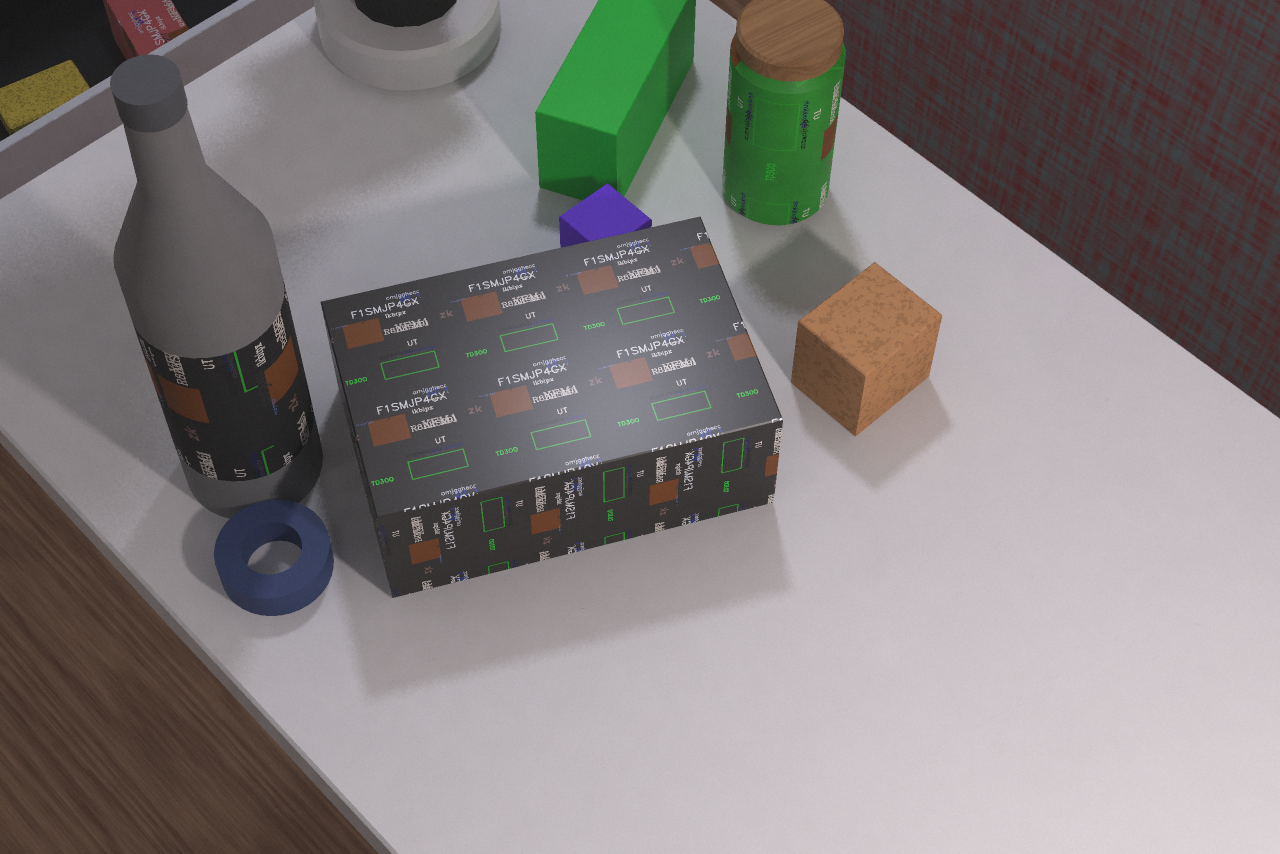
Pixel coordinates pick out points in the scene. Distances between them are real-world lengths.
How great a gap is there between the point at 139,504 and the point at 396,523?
0.581 ft

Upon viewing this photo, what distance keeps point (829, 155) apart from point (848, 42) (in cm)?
66.2

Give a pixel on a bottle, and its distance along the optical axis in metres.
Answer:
[209,308], 0.926 metres

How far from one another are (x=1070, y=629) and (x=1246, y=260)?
2.061 feet

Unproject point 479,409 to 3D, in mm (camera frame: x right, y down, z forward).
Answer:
(-83, -9, 1021)

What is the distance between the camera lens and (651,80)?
118.6 cm

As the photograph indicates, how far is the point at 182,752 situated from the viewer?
6.306ft

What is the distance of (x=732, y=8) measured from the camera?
249.8cm

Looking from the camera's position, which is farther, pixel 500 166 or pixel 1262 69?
pixel 1262 69

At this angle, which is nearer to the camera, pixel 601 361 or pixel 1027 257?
pixel 601 361

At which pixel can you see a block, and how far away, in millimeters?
(613, 94), 1165 millimeters

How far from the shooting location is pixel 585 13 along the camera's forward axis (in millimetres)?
1299

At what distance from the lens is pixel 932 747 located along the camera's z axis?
100.5 centimetres

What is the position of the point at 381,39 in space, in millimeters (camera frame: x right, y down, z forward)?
(-161, -242, 1236)

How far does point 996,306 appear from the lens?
1164 mm

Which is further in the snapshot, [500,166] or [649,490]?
[500,166]

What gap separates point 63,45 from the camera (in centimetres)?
221.6

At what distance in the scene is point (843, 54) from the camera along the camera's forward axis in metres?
1.11

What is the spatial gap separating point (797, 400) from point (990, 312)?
0.434ft
